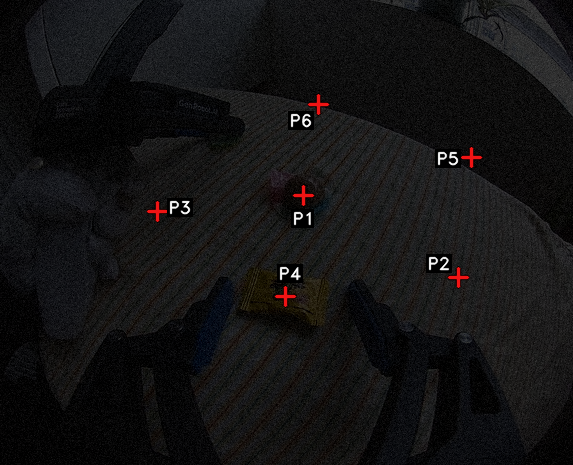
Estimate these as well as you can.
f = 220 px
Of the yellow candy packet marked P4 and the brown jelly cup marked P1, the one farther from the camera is the brown jelly cup.
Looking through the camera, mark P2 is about 0.116 m away.
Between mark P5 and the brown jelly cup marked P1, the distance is 0.647 m.
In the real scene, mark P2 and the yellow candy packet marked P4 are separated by 0.119 m, point to point.
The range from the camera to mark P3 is 0.154 m.
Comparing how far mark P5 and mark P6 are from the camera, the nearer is mark P5.
